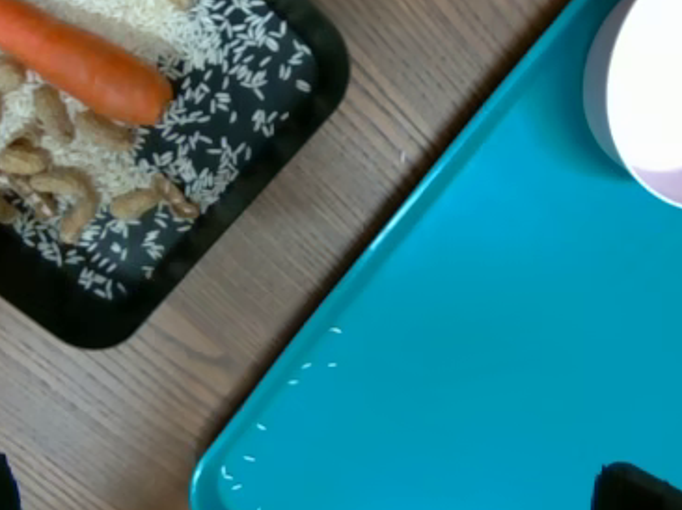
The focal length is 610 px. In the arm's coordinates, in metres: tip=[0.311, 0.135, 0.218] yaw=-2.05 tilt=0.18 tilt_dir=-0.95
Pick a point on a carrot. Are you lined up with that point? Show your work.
Carrot: pixel (86, 66)
Where the gripper would land: (268, 210)
Error right in the image: about -0.077 m
Error up in the image: about 0.068 m
Image right, in the arm's axes = (cos(yaw), sin(yaw)) = (cos(-2.05), sin(-2.05)) = (-0.461, -0.887)
Image up, in the arm's axes = (-sin(yaw), cos(yaw)) = (0.887, -0.461)
Move = error right * image right + error up * image up = -0.077 * (-0.461, -0.887) + 0.068 * (0.887, -0.461) = (0.096, 0.037) m
New position = tip + move = (0.311, 0.135) + (0.096, 0.037) = (0.407, 0.172) m
Length of the move = sqrt(0.096^2 + 0.037^2) = 0.103 m
Lined up (within 0.02 m)? 0.103 >= 0.02, so no
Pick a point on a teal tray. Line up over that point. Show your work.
Teal tray: pixel (567, 326)
Where the gripper would land: (268, 210)
Error right in the image: about 0.167 m
Error up in the image: about -0.067 m
Image right, in the arm's axes = (cos(yaw), sin(yaw)) = (cos(-2.05), sin(-2.05)) = (-0.461, -0.887)
Image up, in the arm's axes = (-sin(yaw), cos(yaw)) = (0.887, -0.461)
Move = error right * image right + error up * image up = 0.167 * (-0.461, -0.887) + (-0.067) * (0.887, -0.461) = (-0.136, -0.117) m
New position = tip + move = (0.311, 0.135) + (-0.136, -0.117) = (0.175, 0.018) m
Length of the move = sqrt((-0.136)^2 + (-0.117)^2) = 0.179 m
Lined up before moving (within 0.02 m)? 0.179 >= 0.02, so no
